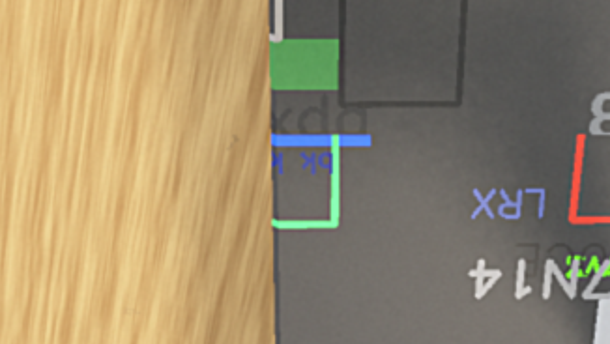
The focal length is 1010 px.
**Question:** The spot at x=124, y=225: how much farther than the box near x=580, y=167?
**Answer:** 8.1 cm.

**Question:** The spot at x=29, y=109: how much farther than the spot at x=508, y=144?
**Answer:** 7.3 cm.

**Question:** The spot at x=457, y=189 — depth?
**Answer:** Approximately 12.8 cm.

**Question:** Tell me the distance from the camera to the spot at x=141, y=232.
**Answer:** About 20.9 cm from the camera.

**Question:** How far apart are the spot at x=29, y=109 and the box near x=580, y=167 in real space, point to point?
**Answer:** Looks like 11.5 cm.

